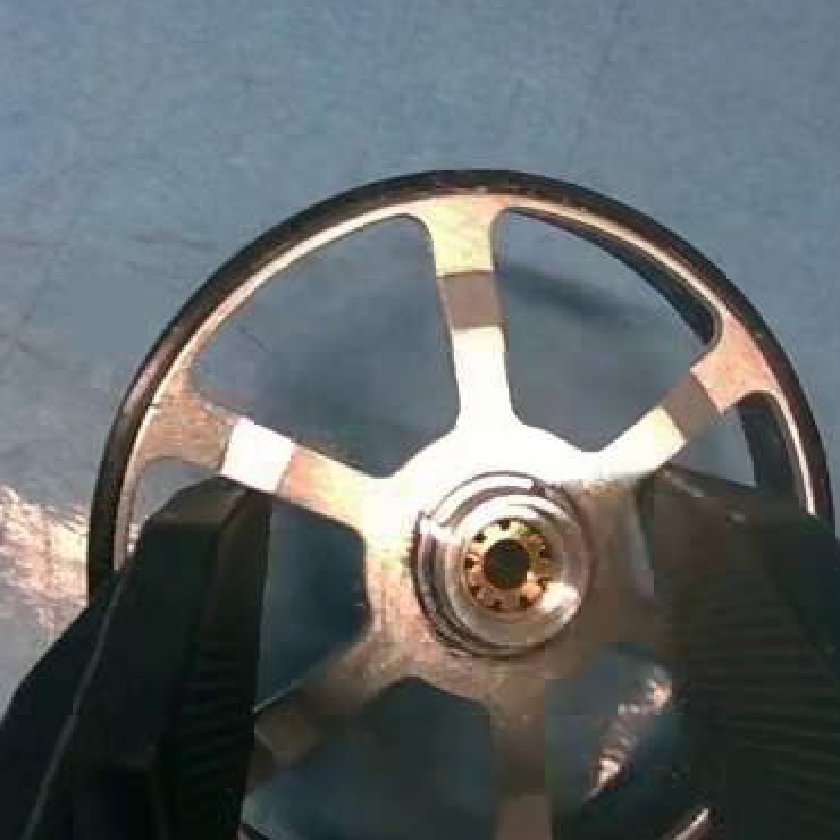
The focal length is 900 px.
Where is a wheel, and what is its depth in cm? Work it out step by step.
Pixel: (507, 575)
Edges: (115, 428), (653, 630)
Span in the image = sqrt((653 - 115)**2 + (630 - 428)**2) = 575 px
Physical span ~ 6.2 cm
Depth = focal length * physical span / span in the image = 900 * 6.2 / 575 = 9.7 cm
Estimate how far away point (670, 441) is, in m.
0.098
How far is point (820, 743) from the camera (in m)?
0.067
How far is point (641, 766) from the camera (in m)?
0.115
